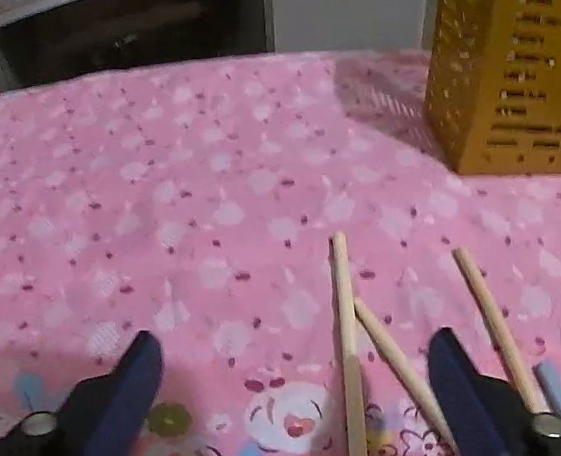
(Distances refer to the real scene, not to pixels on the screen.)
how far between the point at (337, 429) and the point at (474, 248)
Around 109 millimeters.
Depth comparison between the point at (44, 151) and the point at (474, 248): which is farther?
Farther: the point at (44, 151)
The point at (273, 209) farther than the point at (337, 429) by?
Just about 78 millimeters.
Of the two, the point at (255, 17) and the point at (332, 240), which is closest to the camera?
It looks like the point at (332, 240) is nearer.
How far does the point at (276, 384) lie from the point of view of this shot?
154 millimeters.
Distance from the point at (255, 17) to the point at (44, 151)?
My estimate is 781 millimeters.
